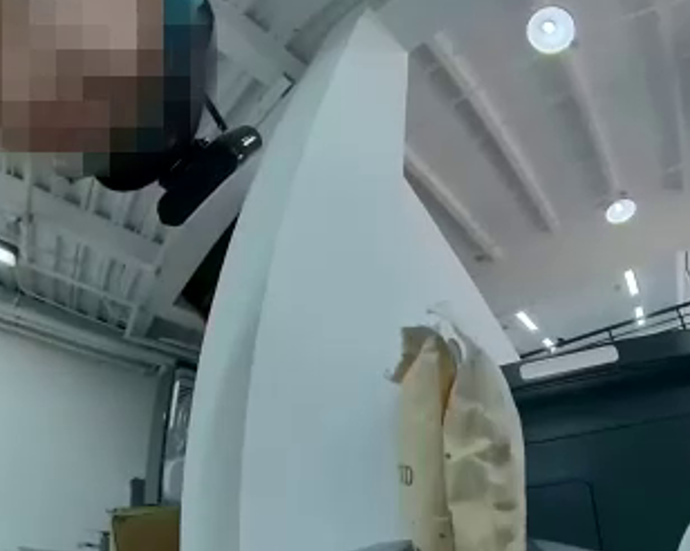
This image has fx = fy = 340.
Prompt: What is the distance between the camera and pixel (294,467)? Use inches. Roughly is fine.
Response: Around 13 in.

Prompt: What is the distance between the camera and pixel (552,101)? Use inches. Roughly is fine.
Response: Around 161 in.

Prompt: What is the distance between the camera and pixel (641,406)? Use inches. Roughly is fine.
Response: Around 12 in.

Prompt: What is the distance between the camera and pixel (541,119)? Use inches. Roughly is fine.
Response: Around 170 in.

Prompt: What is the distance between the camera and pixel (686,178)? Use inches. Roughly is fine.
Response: Around 150 in.

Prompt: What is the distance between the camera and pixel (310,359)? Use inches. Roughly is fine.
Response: Around 16 in.

